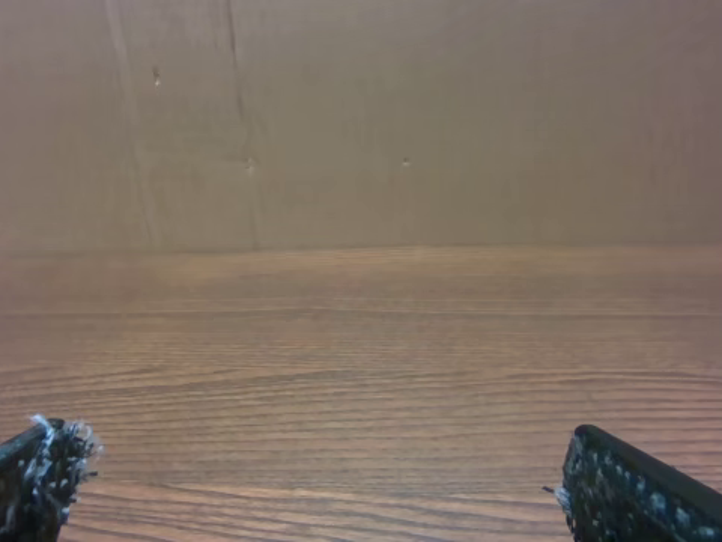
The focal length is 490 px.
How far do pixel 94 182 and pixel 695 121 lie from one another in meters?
0.726

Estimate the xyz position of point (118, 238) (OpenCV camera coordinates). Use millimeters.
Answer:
(-335, -45, 651)

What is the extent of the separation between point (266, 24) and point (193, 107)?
13.1 centimetres

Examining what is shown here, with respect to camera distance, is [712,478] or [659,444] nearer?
[712,478]

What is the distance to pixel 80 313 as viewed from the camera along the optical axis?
513mm

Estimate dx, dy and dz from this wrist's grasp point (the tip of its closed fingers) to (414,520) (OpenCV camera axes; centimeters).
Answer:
(3.7, 11.0, 19.0)

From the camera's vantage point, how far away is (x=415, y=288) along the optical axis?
1.755 feet

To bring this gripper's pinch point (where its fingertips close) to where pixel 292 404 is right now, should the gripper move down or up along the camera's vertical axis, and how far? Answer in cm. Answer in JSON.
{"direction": "down", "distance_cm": 6.8}

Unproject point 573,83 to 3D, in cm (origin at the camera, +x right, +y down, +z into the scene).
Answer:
(23.3, -20.6, 54.8)

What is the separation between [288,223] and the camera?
0.632 metres

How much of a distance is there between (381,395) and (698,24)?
50.0 centimetres

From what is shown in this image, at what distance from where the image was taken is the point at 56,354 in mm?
443

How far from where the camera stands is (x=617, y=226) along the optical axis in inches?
24.22

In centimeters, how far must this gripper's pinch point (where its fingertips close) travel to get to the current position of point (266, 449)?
26.2

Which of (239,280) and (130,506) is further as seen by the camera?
(239,280)

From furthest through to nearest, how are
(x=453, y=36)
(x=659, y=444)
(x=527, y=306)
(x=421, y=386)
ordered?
(x=453, y=36) > (x=527, y=306) > (x=421, y=386) > (x=659, y=444)

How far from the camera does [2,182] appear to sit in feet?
2.043

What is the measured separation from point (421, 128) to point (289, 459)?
0.402 meters

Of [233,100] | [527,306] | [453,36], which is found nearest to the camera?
[527,306]

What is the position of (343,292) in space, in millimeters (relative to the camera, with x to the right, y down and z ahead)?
(-20, 24, 534)

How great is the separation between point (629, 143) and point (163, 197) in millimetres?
570

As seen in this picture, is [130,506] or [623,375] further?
[623,375]

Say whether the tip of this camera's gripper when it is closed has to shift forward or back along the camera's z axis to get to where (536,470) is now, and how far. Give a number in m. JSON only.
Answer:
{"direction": "forward", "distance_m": 0.219}

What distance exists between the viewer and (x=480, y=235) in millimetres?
628

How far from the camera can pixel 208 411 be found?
370 mm

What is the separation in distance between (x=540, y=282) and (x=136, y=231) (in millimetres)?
515

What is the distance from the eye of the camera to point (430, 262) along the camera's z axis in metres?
0.593
